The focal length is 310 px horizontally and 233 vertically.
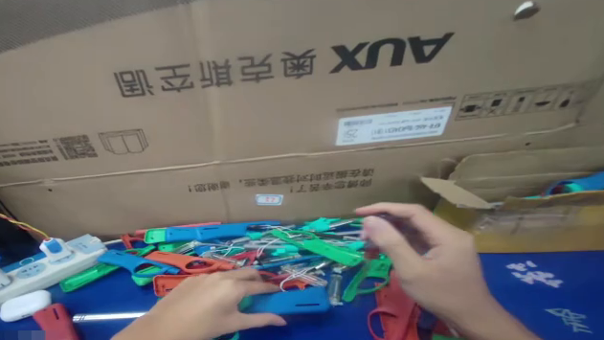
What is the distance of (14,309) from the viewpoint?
0.285m

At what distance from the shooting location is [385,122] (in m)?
0.474

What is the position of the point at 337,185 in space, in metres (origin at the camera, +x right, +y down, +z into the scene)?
(0.053, 0.036, 0.516)

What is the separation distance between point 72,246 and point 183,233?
0.185 meters

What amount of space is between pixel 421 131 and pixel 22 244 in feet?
2.197

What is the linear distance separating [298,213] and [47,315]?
1.345 feet

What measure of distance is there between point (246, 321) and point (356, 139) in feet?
1.131

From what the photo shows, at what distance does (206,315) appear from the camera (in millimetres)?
224

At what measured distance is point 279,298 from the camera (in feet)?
0.975

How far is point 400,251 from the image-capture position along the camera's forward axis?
0.250m

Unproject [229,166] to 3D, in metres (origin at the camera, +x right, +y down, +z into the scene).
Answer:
(-0.107, -0.008, 0.455)

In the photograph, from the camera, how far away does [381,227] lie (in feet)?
0.855

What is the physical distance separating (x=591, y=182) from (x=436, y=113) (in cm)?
26.4

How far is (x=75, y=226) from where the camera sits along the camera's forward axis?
0.447 meters

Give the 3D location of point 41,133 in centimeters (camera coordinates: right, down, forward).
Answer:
(-33.9, -6.8, 36.2)

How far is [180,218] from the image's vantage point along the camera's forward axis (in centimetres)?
48.3

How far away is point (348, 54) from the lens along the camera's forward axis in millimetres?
417

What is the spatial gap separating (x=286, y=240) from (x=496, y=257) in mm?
288
